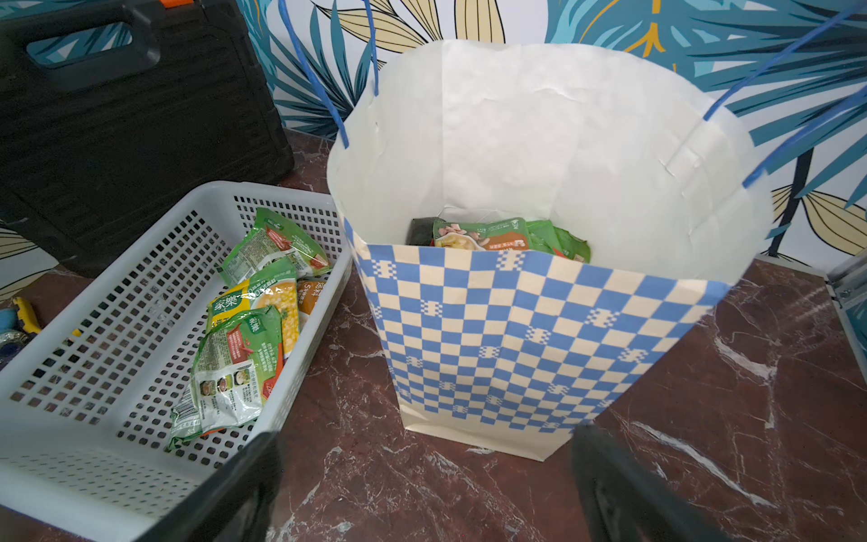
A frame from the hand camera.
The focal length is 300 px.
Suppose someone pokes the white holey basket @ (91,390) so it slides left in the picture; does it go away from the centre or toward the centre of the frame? away from the centre
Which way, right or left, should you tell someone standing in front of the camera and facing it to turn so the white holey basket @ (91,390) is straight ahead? right
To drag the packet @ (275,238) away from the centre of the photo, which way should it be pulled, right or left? left
